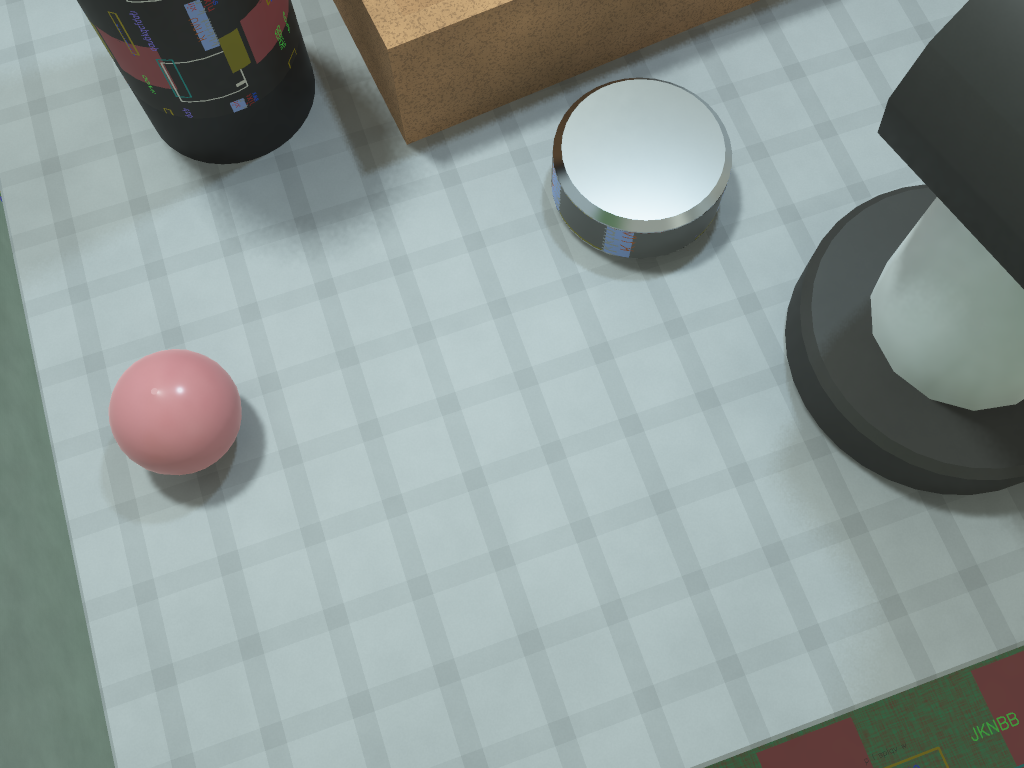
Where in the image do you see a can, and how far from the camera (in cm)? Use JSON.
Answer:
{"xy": [640, 167], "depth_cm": 46.3}

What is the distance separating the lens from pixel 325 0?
541mm

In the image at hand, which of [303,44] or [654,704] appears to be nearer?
[654,704]

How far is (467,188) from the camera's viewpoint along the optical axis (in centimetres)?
50.0

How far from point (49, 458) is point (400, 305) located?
953 mm

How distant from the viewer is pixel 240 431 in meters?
0.459

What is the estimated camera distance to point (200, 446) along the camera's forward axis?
1.364ft

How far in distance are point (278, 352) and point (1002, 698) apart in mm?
1106

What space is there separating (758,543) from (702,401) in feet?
0.228

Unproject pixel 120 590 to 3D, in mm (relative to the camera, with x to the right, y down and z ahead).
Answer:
(-172, 91, 435)

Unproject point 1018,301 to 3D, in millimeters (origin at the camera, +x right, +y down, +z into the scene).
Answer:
(173, -28, 338)

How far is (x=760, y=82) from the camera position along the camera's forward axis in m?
0.519

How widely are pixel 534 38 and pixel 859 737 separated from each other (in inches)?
40.33

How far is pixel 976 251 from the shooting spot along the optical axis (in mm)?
341

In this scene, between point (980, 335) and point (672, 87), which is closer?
point (980, 335)

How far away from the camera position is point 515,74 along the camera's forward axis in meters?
0.498

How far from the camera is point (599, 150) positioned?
18.36 inches

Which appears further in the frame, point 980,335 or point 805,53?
point 805,53
